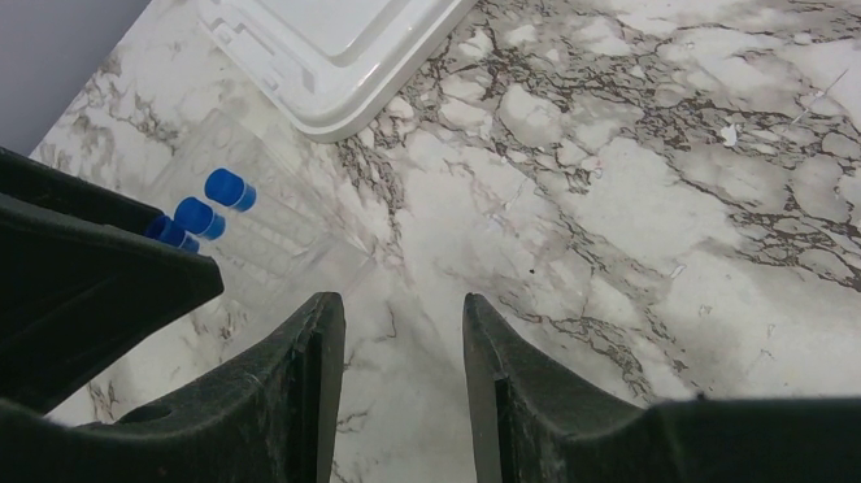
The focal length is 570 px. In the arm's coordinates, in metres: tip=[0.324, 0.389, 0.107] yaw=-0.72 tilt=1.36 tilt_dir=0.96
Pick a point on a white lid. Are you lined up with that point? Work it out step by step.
White lid: at (327, 43)
Where the gripper would land, going straight down: (512, 374)
Error right in the picture ≈ -0.086 m
Error up in the picture ≈ 0.192 m
Picture right, in the arm's axes = (cos(yaw), sin(yaw)) = (cos(-0.72), sin(-0.72)) = (0.752, -0.659)
Picture up, in the arm's axes = (-sin(yaw), cos(yaw)) = (0.659, 0.752)
Move = error right × picture right + error up × picture up = -0.086 × (0.752, -0.659) + 0.192 × (0.659, 0.752) = (0.062, 0.201) m
Target = tip + move = (0.324, 0.389) + (0.062, 0.201) = (0.386, 0.590) m
Length of the move = √(0.062² + 0.201²) = 0.210 m
Lined up (within 0.02 m)? 0.210 ≥ 0.02, so no
